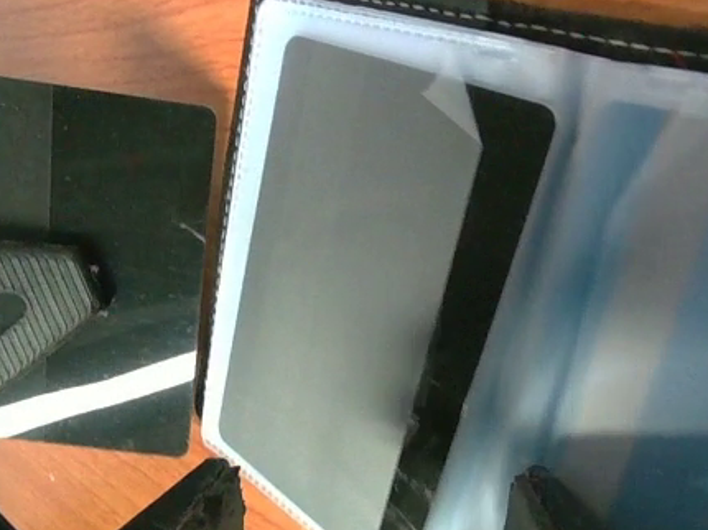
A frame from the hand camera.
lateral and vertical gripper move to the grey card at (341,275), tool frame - 7 millimeters to the left, 20 millimeters up
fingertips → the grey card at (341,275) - 37 millimeters
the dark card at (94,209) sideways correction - 64 millimeters to the left
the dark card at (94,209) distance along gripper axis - 61 millimeters
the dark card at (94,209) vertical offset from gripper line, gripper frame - 20 millimeters up
